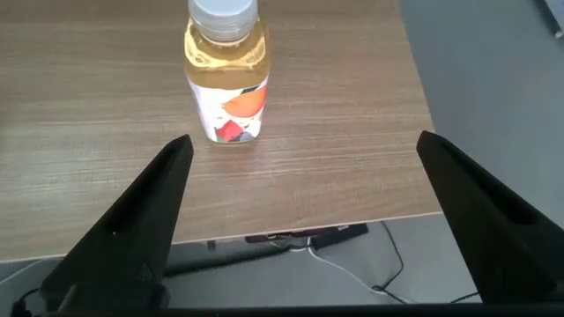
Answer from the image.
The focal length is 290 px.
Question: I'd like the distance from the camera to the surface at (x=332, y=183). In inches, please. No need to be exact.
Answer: 13 inches

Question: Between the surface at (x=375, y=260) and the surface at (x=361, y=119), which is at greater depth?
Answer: the surface at (x=375, y=260)

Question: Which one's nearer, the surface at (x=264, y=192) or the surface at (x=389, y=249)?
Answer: the surface at (x=264, y=192)

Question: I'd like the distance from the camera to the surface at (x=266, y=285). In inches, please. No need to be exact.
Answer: 38 inches

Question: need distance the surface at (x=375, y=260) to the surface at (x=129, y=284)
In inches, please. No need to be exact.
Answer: 44 inches

